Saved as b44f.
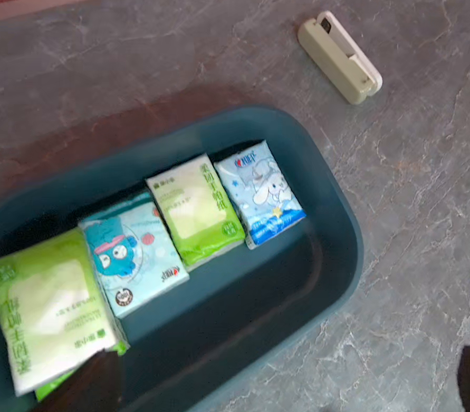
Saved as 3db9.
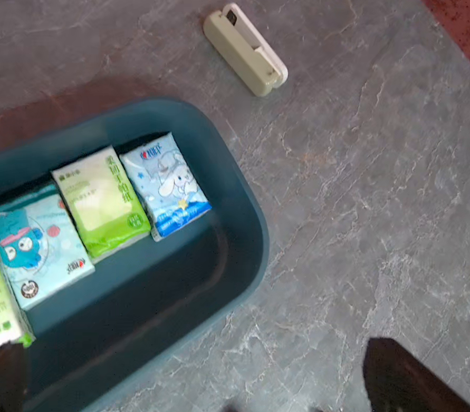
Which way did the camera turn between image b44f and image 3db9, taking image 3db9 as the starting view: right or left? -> Left
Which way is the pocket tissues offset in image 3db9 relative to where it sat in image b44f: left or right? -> Left
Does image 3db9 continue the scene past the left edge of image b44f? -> No
